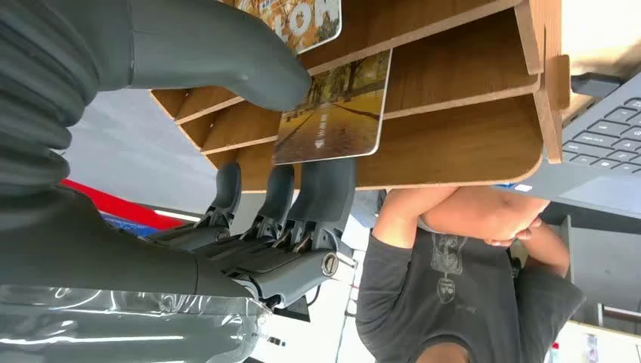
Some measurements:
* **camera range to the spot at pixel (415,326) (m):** 0.71
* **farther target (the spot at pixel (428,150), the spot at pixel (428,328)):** spot at pixel (428,328)
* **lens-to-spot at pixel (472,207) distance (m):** 0.58
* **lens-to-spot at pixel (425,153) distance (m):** 0.17
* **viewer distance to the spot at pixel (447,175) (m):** 0.16
